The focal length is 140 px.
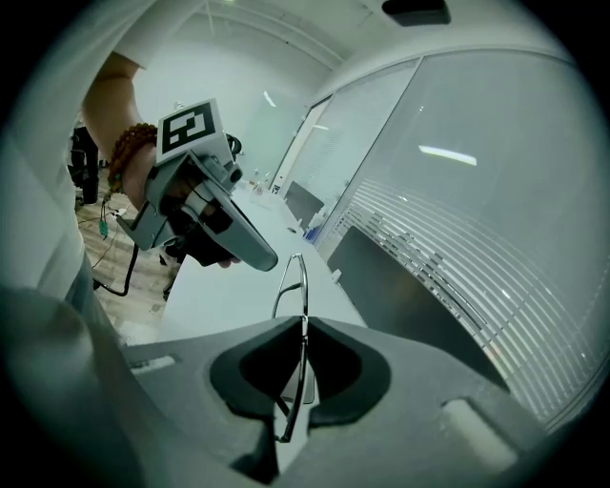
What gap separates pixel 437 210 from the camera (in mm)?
394

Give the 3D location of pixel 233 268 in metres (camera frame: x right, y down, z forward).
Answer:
(-0.251, 0.083, 0.460)

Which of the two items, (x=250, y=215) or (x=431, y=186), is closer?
(x=431, y=186)

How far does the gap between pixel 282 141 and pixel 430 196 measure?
2.31m

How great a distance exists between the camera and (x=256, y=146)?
1961mm

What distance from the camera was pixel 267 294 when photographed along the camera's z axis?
0.44m

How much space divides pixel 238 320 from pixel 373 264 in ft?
1.68

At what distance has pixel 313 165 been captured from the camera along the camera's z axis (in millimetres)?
1197

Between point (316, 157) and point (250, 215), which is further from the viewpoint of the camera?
point (316, 157)

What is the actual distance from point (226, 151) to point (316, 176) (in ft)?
3.46

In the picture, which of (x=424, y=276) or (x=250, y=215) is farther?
(x=250, y=215)

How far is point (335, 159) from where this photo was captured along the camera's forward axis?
95.0cm

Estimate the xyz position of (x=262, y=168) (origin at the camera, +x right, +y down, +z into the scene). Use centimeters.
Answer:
(-71.5, -124.2, 214.7)

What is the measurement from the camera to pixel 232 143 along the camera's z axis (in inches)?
41.14

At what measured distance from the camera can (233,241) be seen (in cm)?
13.1

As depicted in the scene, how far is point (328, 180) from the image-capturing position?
3.150 feet

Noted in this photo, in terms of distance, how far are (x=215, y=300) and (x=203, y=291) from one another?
0.05 metres

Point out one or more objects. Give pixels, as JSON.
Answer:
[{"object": "glasses", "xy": [305, 287]}]
